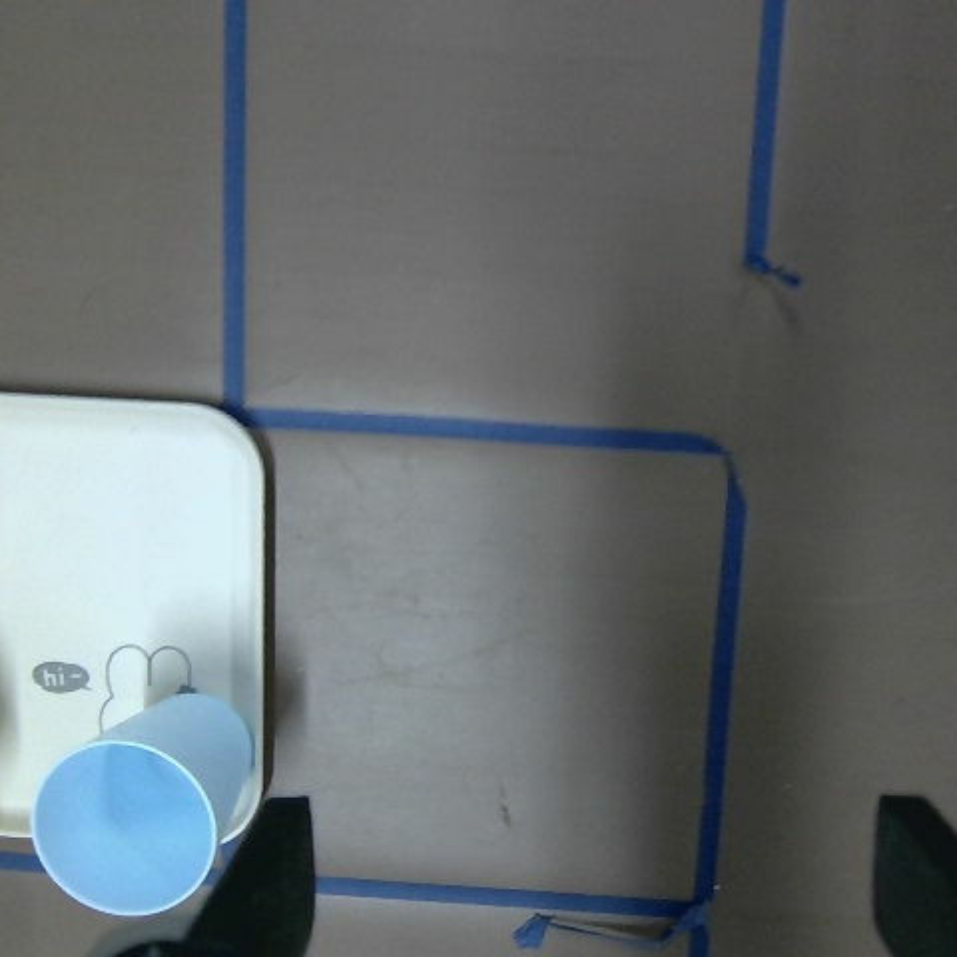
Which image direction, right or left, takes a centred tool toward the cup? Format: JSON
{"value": "left"}

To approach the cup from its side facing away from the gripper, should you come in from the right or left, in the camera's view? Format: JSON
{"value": "left"}

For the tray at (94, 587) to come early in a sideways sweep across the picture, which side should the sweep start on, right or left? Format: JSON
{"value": "left"}

